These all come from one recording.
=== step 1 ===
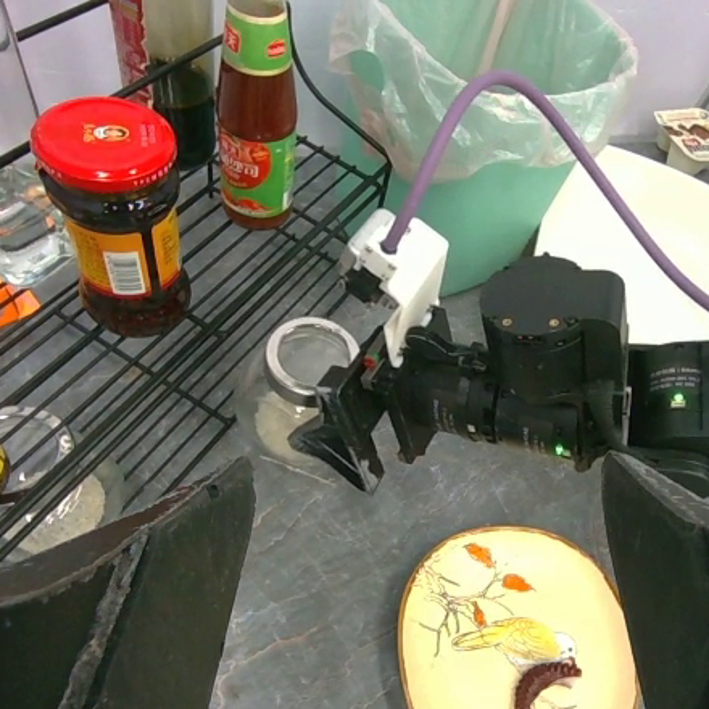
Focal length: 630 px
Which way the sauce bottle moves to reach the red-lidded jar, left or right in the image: left.
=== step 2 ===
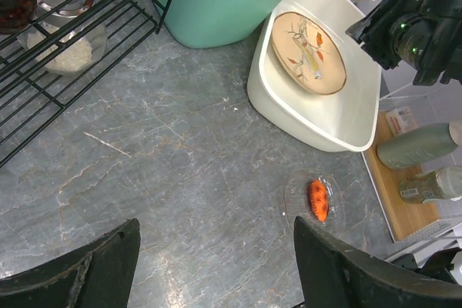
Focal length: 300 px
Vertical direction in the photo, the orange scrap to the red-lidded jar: up.
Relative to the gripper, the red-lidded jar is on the left.
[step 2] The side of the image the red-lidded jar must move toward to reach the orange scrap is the right.
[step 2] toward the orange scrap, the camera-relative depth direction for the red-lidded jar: farther
